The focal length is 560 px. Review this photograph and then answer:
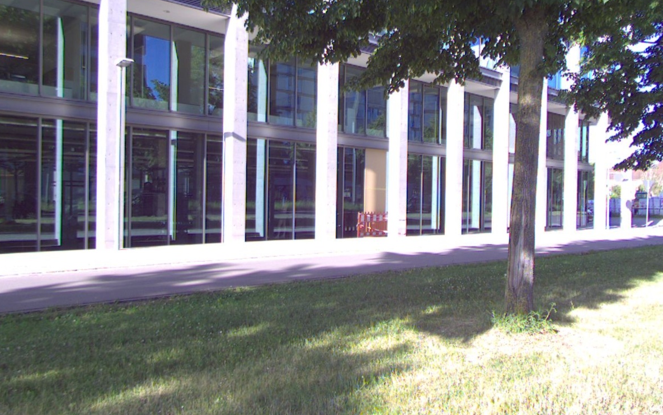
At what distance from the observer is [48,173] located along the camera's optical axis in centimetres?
1455

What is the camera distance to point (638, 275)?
441 inches

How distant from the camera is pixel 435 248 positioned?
16571 millimetres

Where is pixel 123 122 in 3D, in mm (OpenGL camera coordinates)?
(-5311, 2080, -13927)

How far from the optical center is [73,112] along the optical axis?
48.6 ft

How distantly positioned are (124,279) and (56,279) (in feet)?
3.66

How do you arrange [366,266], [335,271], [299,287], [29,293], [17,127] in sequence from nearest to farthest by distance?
1. [29,293]
2. [299,287]
3. [335,271]
4. [366,266]
5. [17,127]

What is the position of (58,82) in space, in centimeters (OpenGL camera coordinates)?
(-824, 363, -1634)

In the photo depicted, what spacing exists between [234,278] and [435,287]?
3509mm

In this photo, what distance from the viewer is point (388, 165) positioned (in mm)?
23734

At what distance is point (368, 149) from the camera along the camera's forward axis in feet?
75.2

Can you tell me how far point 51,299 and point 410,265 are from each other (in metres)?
7.61

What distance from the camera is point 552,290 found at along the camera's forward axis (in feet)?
29.9

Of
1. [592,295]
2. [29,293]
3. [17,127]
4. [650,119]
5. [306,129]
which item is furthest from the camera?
[17,127]

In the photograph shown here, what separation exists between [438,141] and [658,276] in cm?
1548

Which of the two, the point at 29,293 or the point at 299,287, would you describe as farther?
the point at 299,287

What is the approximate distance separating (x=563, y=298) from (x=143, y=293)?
6284 mm

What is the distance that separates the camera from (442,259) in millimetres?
13966

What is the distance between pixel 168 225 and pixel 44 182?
3.76 meters

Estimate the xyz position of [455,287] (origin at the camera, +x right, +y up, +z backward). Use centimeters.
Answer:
(207, -128, -942)

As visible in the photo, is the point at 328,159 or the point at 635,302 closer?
the point at 635,302

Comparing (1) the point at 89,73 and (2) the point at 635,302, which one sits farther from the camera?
(1) the point at 89,73

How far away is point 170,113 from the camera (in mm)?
16709
